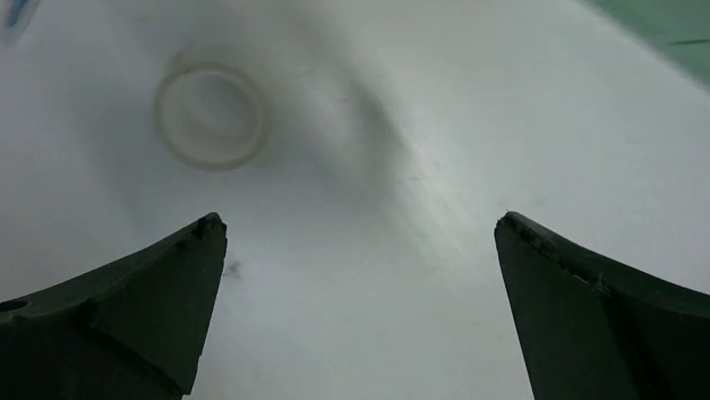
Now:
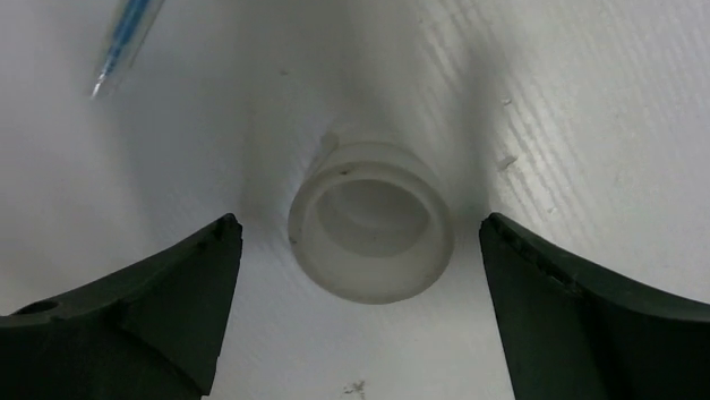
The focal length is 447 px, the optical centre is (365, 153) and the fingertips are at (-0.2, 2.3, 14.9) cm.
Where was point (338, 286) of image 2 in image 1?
[193, 158]
